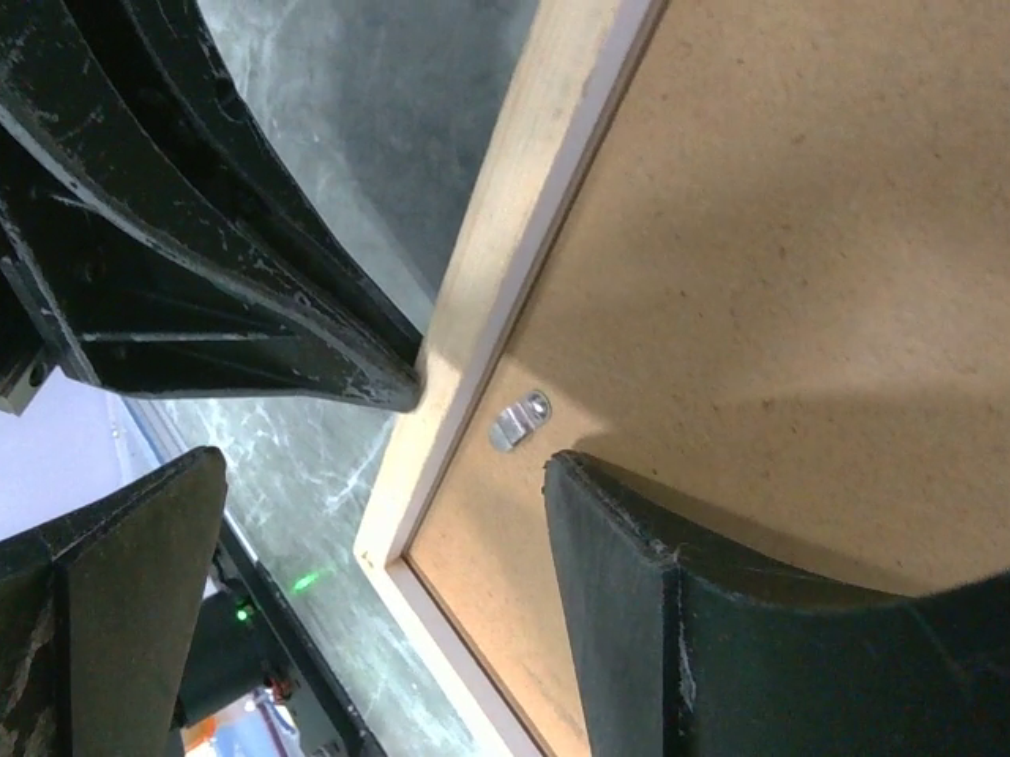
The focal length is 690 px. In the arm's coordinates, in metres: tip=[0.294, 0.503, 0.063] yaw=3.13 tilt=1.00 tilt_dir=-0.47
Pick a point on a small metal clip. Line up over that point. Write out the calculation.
Small metal clip: at (526, 413)
Spot straight below the gripper: (495, 417)
Offset right in the picture ≈ 0.009 m
Offset up in the picture ≈ 0.005 m
Picture right, in the arm's axes = (cos(yaw), sin(yaw)) = (cos(3.13), sin(3.13)) = (-1.000, 0.012)
Picture up, in the arm's axes = (-sin(yaw), cos(yaw)) = (-0.012, -1.000)
Move = offset right · picture right + offset up · picture up = 0.009 · (-1.000, 0.012) + 0.005 · (-0.012, -1.000) = (-0.009, -0.005) m
Goal = tip + move = (0.294, 0.503) + (-0.009, -0.005) = (0.285, 0.498) m
Distance to move = √((-0.009)² + (-0.005)²) = 0.010 m
Lined up before moving (within 0.02 m)? 0.010 < 0.02, so yes
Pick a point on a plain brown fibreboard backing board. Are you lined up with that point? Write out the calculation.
Plain brown fibreboard backing board: at (791, 335)
Spot straight below the gripper: (495, 417)
Offset right in the picture ≈ 0.060 m
Offset up in the picture ≈ 0.044 m
Picture right, in the arm's axes = (cos(yaw), sin(yaw)) = (cos(3.13), sin(3.13)) = (-1.000, 0.012)
Picture up, in the arm's axes = (-sin(yaw), cos(yaw)) = (-0.012, -1.000)
Move = offset right · picture right + offset up · picture up = 0.060 · (-1.000, 0.012) + 0.044 · (-0.012, -1.000) = (-0.061, -0.043) m
Goal = tip + move = (0.294, 0.503) + (-0.061, -0.043) = (0.233, 0.460) m
Distance to move = √((-0.061)² + (-0.043)²) = 0.075 m
Lined up (within 0.02 m)? 0.075 ≥ 0.02, so no
